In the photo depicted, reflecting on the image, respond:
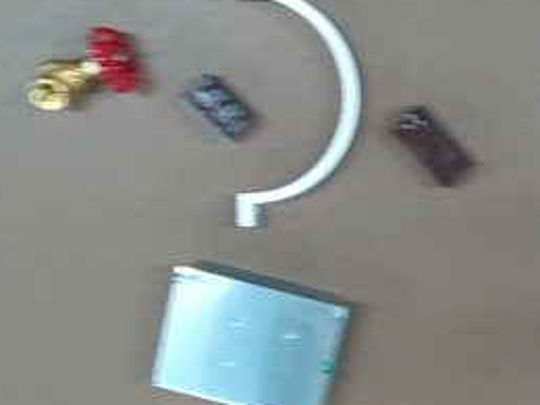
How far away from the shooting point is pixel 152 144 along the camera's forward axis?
0.64 meters

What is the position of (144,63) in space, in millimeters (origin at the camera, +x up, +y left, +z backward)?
(107, 96, -637)

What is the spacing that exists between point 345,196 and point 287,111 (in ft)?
0.26

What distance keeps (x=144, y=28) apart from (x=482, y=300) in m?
0.34

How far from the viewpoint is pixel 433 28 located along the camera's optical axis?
60.5cm

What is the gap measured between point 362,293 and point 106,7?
0.30 metres

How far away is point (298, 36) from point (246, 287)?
0.20m

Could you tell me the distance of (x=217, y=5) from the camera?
62.4cm

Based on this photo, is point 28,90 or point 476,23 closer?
point 476,23

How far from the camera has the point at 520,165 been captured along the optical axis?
60.9 centimetres

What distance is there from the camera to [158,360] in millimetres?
667

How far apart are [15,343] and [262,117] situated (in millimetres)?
278

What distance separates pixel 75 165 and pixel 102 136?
32 millimetres

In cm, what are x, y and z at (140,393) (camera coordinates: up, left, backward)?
(-15.8, 10.6, -67.2)

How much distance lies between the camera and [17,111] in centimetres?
65.4

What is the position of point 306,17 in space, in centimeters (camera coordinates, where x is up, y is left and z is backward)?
(14.0, -2.8, -61.6)

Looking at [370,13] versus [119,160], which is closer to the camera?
[370,13]

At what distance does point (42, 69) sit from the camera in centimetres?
65.0

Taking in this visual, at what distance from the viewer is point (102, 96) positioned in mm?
644

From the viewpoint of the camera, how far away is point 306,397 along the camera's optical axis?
615 millimetres
